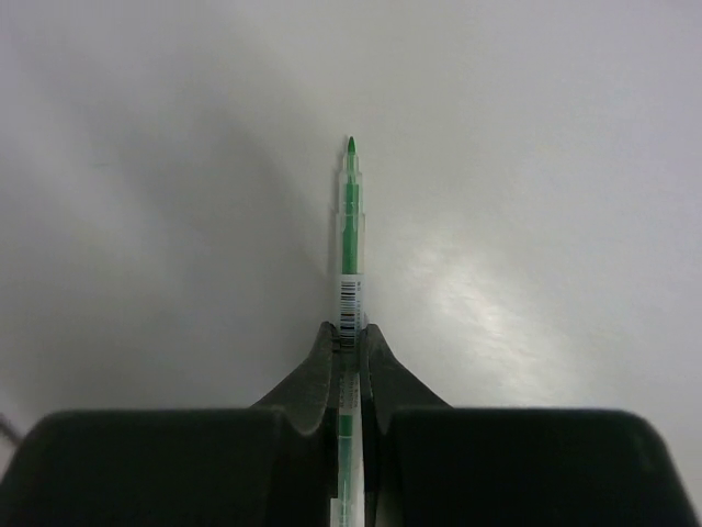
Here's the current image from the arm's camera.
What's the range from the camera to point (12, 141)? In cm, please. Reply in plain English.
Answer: In this image, the depth of point (12, 141) is roughly 14.5 centimeters.
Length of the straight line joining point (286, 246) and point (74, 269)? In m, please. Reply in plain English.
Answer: The 3D distance between point (286, 246) and point (74, 269) comes to 0.075 meters.
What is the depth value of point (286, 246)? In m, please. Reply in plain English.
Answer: Along the camera's viewing axis, point (286, 246) is 0.151 meters out.
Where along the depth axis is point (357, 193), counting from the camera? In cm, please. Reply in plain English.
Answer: Point (357, 193) appears at a camera distance of 14.8 centimeters.
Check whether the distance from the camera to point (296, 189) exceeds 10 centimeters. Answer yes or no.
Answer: Yes.
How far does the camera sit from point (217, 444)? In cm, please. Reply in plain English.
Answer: The range from the camera to point (217, 444) is 3.3 centimeters.
